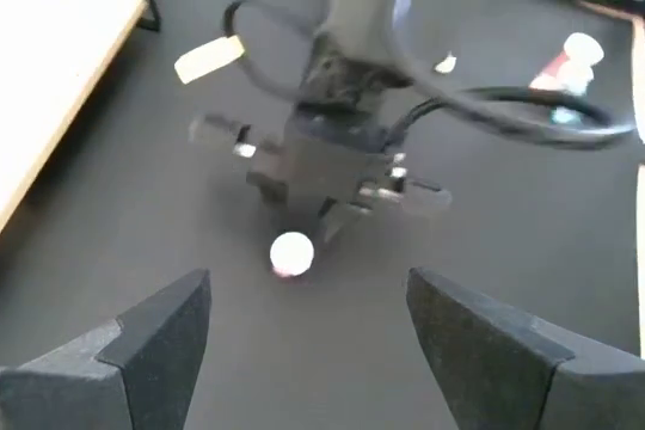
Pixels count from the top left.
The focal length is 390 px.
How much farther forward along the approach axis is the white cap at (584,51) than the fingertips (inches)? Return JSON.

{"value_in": 11.2}

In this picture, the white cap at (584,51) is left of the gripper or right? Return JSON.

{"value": "right"}

